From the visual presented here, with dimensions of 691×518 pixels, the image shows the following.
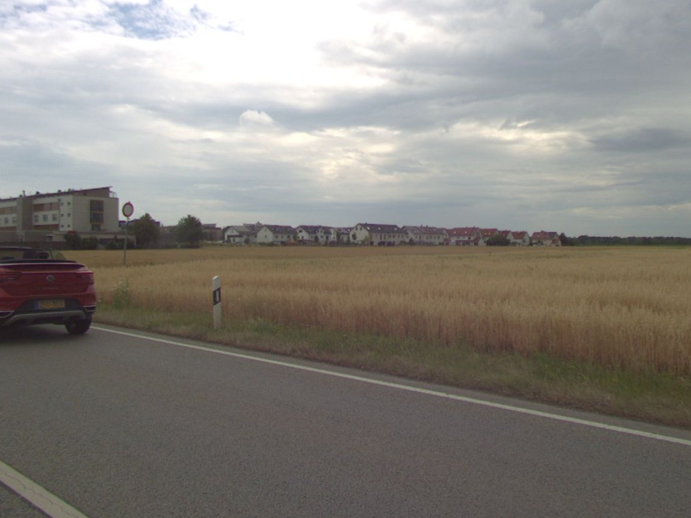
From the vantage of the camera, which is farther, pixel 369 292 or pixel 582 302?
pixel 369 292

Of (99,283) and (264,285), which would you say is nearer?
(99,283)

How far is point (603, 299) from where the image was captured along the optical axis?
9058 millimetres

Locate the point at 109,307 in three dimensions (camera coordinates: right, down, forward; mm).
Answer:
(-3246, 637, 8356)

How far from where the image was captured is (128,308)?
27.9ft

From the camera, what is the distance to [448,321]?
30.5 ft

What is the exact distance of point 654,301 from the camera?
27.8ft

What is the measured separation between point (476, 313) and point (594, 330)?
1.81 metres

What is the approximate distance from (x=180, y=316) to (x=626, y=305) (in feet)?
25.4

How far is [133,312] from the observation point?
28.4 feet

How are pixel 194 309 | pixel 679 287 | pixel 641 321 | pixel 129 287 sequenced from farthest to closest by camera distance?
pixel 194 309, pixel 679 287, pixel 129 287, pixel 641 321

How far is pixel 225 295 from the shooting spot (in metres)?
12.6

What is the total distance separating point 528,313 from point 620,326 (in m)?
1.14

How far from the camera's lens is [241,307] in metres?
12.0

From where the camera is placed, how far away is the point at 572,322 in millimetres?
7532

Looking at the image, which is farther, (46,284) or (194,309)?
(194,309)

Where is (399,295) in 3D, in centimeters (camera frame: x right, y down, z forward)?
(100, 64, 1112)

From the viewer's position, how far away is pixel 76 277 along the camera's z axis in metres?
8.08

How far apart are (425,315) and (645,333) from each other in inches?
124

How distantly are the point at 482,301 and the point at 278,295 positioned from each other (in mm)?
3960

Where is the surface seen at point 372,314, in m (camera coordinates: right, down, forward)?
(0.44, 0.87, 9.84)

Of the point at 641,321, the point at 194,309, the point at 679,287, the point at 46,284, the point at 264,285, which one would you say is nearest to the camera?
the point at 641,321

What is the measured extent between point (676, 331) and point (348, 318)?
189 inches
